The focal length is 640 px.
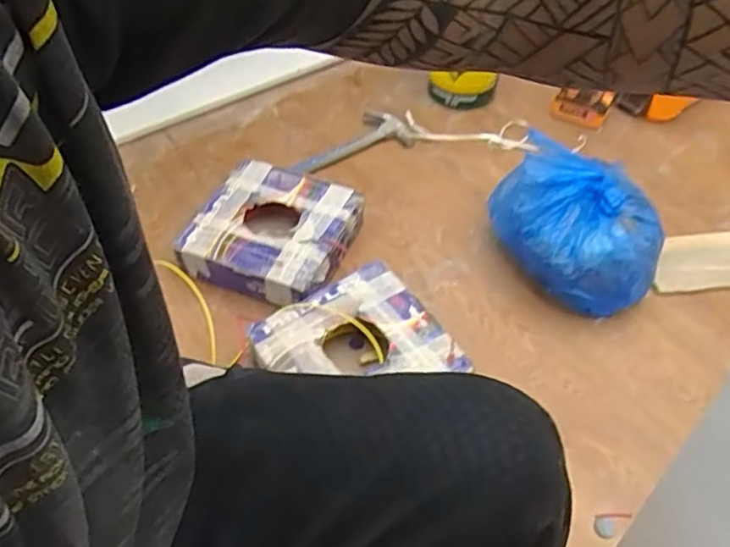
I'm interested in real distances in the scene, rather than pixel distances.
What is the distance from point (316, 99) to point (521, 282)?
650mm

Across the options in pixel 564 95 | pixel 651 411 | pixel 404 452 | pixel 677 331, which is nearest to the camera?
pixel 404 452

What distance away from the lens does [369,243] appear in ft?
3.939

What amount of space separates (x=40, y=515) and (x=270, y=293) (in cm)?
78.6

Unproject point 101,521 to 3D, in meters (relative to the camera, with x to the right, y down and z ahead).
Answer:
(-0.143, 0.134, 0.345)

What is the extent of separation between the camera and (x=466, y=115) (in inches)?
57.62

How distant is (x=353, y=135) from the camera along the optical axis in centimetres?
143.0

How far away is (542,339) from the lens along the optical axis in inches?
42.07

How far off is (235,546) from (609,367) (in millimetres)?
761

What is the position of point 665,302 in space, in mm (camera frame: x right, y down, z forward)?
(526, 51, 1116)

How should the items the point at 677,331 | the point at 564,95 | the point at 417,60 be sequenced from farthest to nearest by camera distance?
the point at 564,95 > the point at 677,331 > the point at 417,60

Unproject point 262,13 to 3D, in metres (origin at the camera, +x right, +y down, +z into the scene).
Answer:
(-0.038, -0.095, 0.232)

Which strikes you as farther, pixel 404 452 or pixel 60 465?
pixel 404 452

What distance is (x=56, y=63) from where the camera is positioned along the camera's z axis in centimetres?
22.0

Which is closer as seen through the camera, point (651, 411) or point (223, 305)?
point (651, 411)

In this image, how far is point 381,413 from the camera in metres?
0.435

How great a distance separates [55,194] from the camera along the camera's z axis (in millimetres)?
240

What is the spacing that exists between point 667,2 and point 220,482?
38.4 cm

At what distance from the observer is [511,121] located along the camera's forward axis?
139.4 cm

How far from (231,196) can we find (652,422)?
806mm

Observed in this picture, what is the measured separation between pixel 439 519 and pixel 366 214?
872 mm

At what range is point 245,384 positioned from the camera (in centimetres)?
49.2
